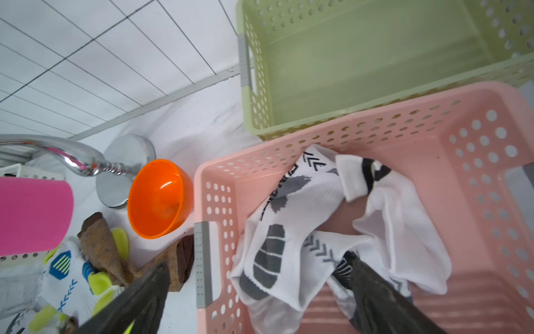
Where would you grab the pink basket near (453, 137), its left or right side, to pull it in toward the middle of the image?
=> left
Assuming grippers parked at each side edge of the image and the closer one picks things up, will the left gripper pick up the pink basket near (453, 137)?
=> no
